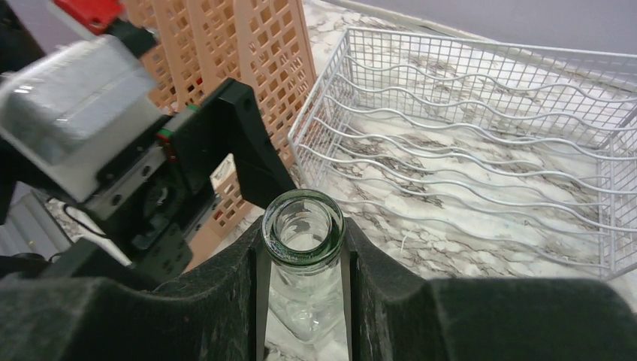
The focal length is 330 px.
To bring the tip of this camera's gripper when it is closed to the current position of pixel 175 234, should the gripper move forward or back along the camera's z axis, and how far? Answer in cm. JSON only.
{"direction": "forward", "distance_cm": 4.9}

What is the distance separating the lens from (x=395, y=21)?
684 millimetres

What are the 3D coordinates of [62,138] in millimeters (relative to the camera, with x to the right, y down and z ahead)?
(-84, -15, 106)

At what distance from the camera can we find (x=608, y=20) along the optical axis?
480 mm

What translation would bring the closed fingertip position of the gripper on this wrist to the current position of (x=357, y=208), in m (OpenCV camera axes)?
(0.059, 0.018, 0.318)

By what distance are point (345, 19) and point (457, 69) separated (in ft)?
0.92

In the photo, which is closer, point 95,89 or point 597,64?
point 95,89

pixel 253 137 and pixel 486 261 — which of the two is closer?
pixel 253 137

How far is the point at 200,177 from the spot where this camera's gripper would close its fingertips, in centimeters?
8.6

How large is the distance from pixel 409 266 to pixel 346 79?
0.28 metres

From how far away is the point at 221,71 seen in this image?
0.43 meters

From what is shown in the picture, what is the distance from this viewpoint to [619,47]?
495 millimetres

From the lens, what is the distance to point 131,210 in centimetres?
16.9

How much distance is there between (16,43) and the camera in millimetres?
150

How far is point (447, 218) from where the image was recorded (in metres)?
0.44

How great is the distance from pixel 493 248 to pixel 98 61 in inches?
17.20

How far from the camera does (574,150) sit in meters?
0.46

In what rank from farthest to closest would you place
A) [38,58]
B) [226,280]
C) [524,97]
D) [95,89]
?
[524,97] > [38,58] > [95,89] > [226,280]

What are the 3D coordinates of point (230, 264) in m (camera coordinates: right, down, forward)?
(-0.025, 0.023, 0.091)

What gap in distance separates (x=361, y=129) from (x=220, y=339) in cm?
49.5

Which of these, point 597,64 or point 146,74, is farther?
point 597,64

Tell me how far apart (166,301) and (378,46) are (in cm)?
67.7

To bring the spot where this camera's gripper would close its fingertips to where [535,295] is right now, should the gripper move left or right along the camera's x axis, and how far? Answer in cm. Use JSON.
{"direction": "right", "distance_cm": 2.7}

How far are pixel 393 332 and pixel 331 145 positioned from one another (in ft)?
1.53

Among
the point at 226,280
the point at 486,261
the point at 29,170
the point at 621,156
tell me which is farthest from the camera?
the point at 621,156

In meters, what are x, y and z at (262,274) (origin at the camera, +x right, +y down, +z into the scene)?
(-0.021, 0.034, 0.119)

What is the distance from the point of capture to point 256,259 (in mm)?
105
